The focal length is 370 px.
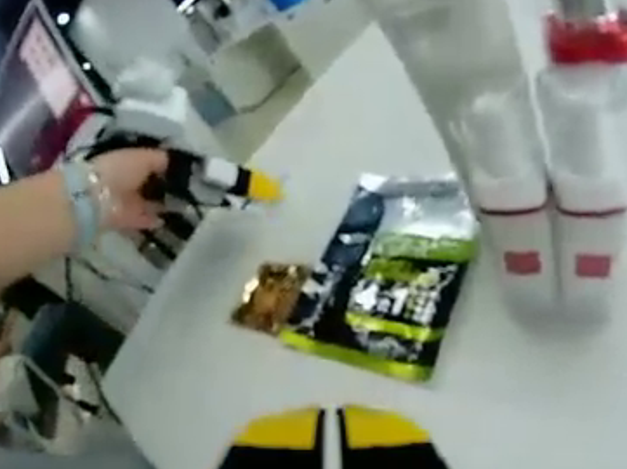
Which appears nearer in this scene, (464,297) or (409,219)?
(464,297)

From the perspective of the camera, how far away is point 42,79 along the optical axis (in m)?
0.416

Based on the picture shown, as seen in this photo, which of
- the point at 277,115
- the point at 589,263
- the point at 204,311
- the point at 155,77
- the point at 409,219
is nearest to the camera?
the point at 589,263

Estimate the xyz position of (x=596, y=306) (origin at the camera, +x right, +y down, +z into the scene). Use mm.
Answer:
(125, 31, 123)

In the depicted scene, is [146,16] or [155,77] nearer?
[155,77]

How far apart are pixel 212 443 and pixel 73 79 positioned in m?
0.497

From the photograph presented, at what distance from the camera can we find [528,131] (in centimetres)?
9.7

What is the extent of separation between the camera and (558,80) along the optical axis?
3.36 inches

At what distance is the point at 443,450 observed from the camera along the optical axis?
0.142 m

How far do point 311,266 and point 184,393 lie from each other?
15.2cm

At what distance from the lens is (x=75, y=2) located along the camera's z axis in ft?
9.600

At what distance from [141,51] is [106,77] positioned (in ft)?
1.890

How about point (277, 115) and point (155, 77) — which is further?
point (277, 115)

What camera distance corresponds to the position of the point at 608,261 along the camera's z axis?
0.102 meters

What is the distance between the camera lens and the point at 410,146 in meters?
0.317

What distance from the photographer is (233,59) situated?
3.161 metres

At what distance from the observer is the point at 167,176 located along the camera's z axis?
0.305 metres

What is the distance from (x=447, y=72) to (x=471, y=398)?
14.7 cm

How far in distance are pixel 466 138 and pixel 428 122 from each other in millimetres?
237

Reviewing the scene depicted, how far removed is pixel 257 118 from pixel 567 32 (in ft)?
11.102

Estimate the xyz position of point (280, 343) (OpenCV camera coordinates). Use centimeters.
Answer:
(-2.4, 7.7, 25.0)

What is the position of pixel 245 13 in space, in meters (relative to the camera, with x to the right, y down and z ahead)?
(-0.642, -2.026, 2.851)

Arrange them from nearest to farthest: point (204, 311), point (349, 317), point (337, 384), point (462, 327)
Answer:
point (462, 327)
point (337, 384)
point (349, 317)
point (204, 311)
